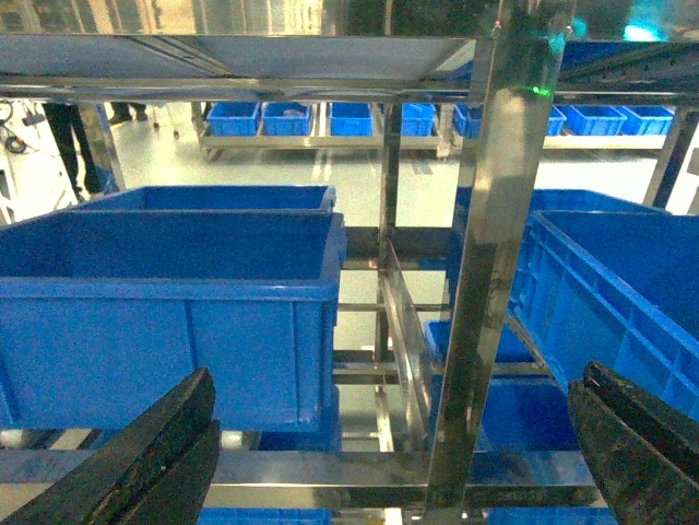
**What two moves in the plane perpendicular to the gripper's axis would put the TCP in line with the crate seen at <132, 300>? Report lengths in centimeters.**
Go 21.6 centimeters to the left and 15.6 centimeters down.

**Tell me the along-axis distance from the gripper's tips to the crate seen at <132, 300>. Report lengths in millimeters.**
263 millimeters from the fingertips.

